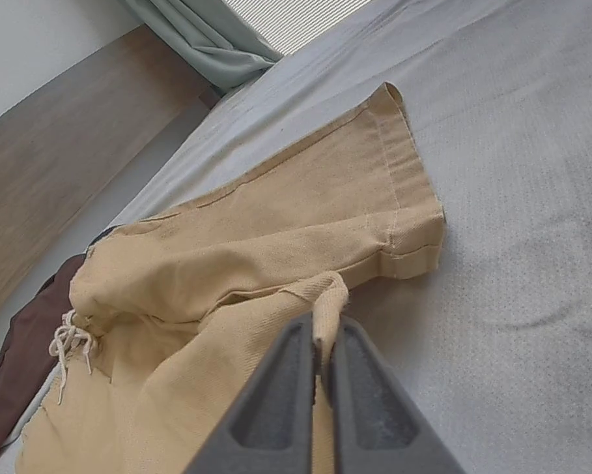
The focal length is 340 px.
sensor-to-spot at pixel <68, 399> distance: 0.309 metres.
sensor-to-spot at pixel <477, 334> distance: 0.114 metres.
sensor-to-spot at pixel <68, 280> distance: 0.534 metres.
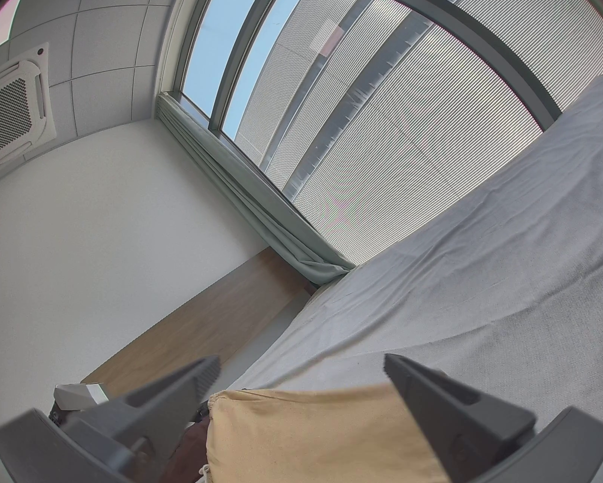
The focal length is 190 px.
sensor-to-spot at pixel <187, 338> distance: 0.832 metres.
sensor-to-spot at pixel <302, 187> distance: 1.216 metres.
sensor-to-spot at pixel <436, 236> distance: 0.562 metres.
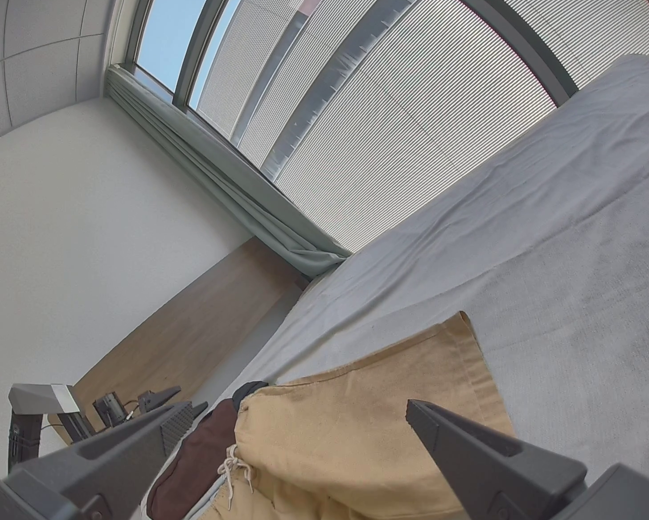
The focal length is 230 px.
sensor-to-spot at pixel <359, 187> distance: 1.139 metres.
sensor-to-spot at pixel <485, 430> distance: 0.052 metres.
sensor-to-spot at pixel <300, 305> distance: 1.145 metres.
